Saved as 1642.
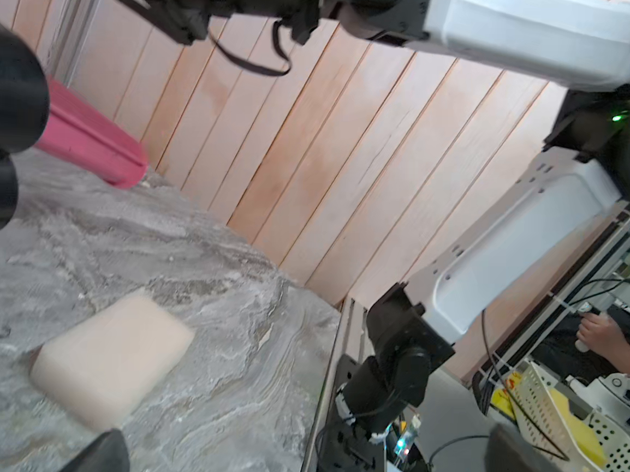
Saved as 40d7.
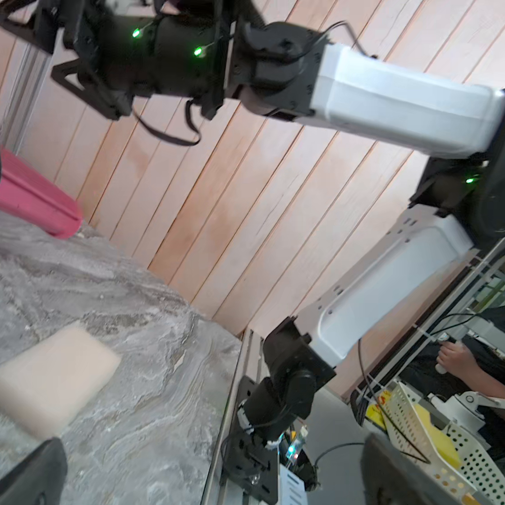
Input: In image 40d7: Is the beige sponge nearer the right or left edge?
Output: left
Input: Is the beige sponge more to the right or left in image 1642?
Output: left
